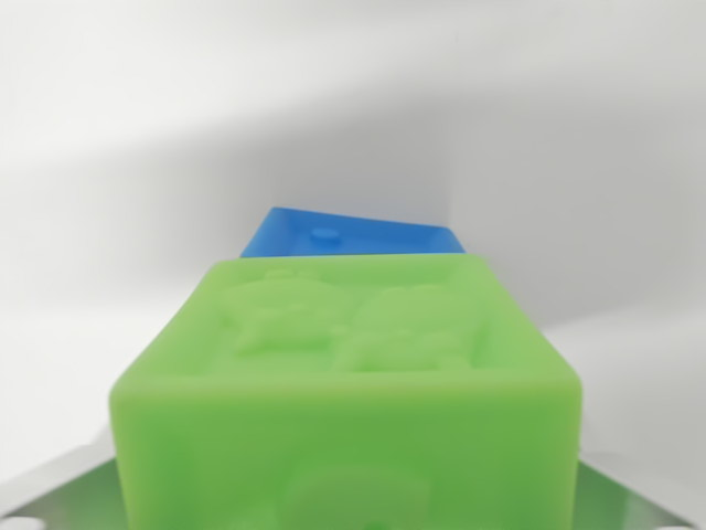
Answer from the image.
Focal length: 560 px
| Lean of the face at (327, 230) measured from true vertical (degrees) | 5 degrees |
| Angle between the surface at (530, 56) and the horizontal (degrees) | 0 degrees |
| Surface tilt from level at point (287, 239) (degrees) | 89 degrees |
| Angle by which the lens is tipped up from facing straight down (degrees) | 17 degrees |
